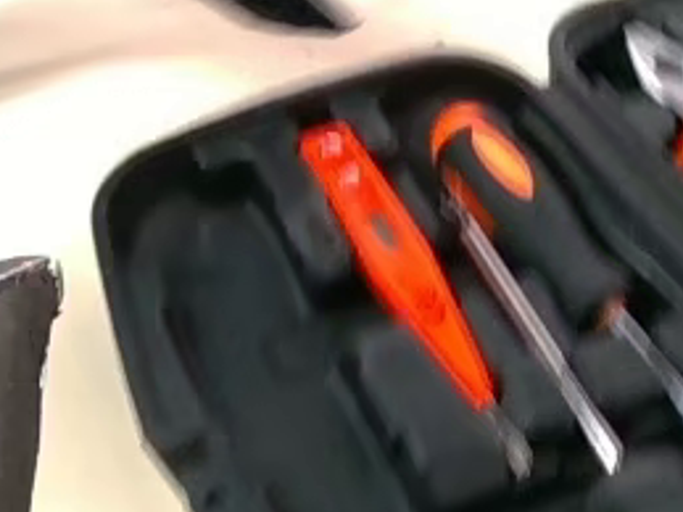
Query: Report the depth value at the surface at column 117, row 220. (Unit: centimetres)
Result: approx. 29.3cm
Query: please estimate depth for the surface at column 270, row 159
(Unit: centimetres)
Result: approx. 30.8cm
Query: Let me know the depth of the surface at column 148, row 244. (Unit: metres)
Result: approx. 0.299m
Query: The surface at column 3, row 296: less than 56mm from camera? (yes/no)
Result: no
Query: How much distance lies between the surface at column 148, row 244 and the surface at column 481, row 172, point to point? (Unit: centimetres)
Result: approx. 9.7cm
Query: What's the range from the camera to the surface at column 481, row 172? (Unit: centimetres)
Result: approx. 29.7cm
